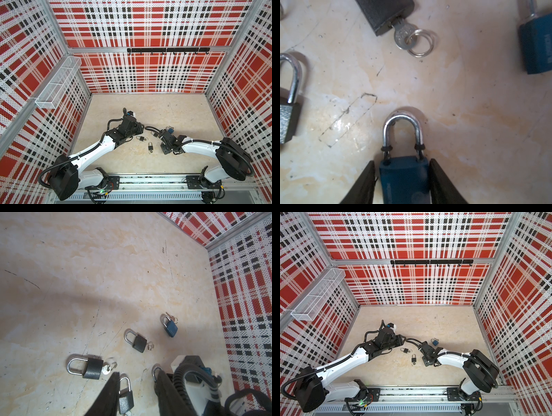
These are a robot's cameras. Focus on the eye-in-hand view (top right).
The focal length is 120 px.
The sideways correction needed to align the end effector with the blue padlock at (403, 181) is 0.1 in right.
